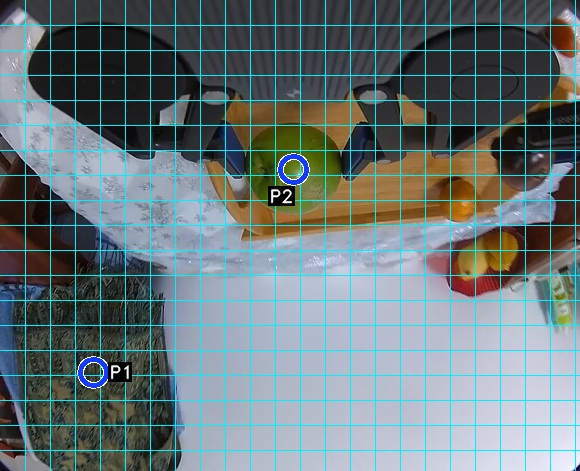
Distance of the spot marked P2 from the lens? ~11.9 cm
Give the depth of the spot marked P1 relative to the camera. ~46.7 cm
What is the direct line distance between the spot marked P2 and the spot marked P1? ~69.6 cm
